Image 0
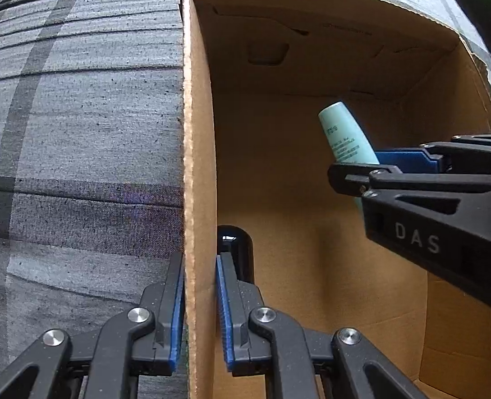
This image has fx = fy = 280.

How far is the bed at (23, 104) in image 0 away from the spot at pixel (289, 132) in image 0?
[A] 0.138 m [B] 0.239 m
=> B
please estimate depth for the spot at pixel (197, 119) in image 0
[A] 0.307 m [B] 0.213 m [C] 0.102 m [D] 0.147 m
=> C
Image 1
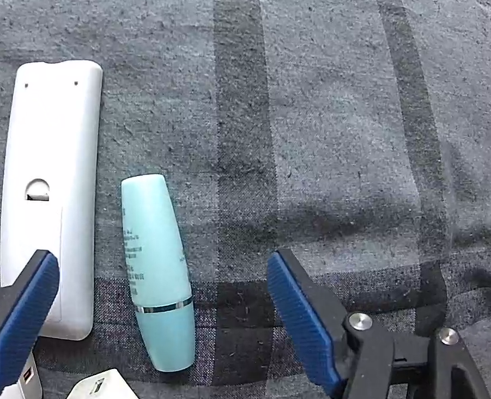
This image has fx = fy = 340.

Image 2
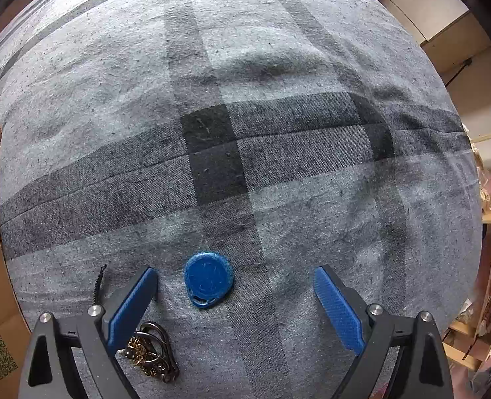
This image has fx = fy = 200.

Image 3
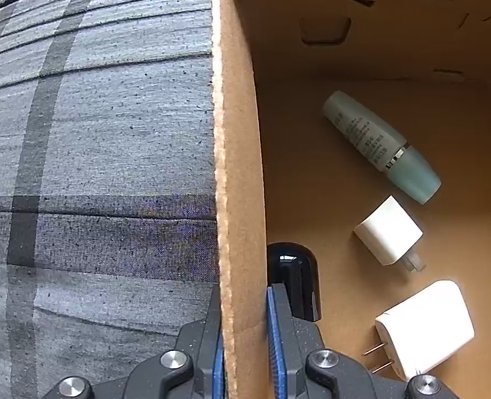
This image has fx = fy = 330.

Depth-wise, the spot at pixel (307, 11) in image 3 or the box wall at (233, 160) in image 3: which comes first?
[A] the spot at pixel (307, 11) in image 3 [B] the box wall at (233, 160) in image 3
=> B
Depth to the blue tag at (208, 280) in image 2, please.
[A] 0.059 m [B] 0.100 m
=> B
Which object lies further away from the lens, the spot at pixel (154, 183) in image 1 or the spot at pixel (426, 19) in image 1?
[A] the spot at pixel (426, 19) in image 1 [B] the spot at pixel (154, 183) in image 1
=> A
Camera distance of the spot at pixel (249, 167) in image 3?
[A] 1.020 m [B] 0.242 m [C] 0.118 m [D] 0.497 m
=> C
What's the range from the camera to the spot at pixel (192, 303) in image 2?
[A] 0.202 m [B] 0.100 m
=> B
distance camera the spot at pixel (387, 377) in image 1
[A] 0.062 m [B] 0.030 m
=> A
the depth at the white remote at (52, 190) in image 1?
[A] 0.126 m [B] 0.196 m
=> A
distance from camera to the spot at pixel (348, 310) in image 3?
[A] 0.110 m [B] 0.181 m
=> B
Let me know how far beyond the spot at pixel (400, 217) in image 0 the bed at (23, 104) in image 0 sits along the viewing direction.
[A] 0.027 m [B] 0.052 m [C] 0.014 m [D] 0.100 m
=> D
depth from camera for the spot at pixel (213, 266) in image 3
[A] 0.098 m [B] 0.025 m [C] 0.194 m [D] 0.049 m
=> C
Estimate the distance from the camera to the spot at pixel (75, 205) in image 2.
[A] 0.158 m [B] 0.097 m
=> B
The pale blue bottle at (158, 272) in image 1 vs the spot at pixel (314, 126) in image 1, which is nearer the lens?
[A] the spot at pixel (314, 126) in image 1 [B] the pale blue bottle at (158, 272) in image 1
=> B
